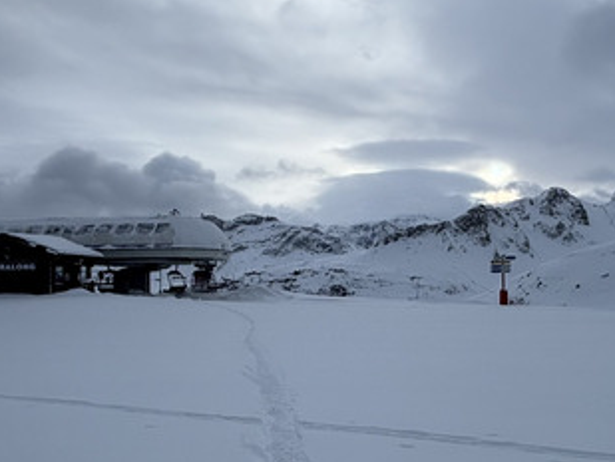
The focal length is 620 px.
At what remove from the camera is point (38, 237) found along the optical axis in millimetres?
30917

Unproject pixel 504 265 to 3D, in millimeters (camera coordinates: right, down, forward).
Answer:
(9674, 1780, 30365)

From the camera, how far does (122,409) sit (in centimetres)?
955

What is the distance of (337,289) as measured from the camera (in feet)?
236

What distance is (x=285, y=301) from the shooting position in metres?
32.9

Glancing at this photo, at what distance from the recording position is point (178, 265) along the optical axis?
3902cm

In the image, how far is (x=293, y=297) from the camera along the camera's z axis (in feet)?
118

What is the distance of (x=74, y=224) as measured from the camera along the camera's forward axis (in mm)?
40174

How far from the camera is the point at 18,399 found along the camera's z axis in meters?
10.6

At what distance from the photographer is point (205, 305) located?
28.5m
